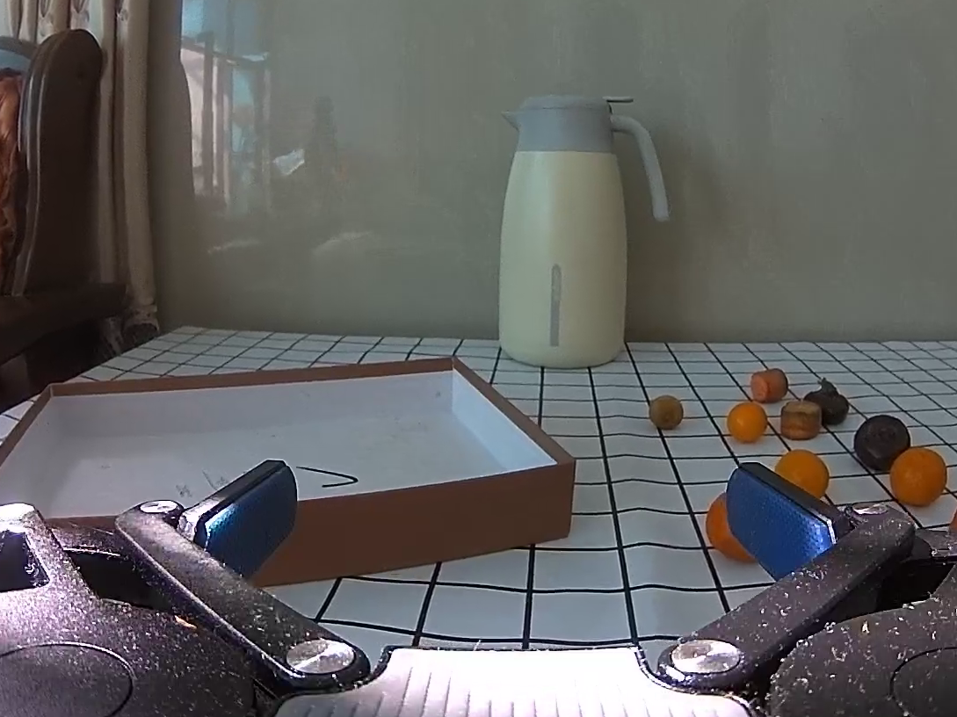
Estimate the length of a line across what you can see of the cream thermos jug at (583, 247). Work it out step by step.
True span ≈ 26.9 cm
Opposite edges: (579, 367), (589, 97)
Apparent span = √((589 - 579)² + (367 - 97)²) = 270 px
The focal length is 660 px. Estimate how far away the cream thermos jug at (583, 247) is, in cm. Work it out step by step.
Depth = focal length × true span / apparent span = 660 × 26.9 / 270 = 65.8 cm
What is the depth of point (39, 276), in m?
0.637
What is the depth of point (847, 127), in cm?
72.7
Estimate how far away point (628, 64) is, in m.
0.735
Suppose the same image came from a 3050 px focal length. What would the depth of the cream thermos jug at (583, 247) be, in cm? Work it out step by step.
Depth = focal length × true span / apparent span = 3050 × 26.9 / 270 = 303.9 cm
